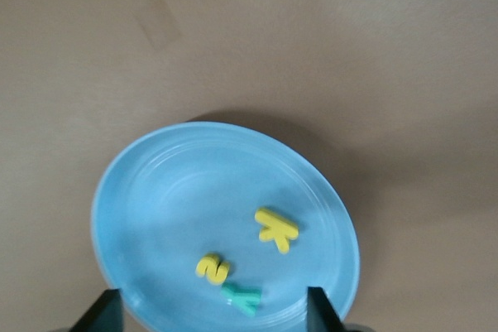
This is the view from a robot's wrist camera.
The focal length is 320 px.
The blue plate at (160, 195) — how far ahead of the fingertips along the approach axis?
about 8.4 cm
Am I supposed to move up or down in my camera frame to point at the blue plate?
up
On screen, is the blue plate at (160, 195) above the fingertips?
yes
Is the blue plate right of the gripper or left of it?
left
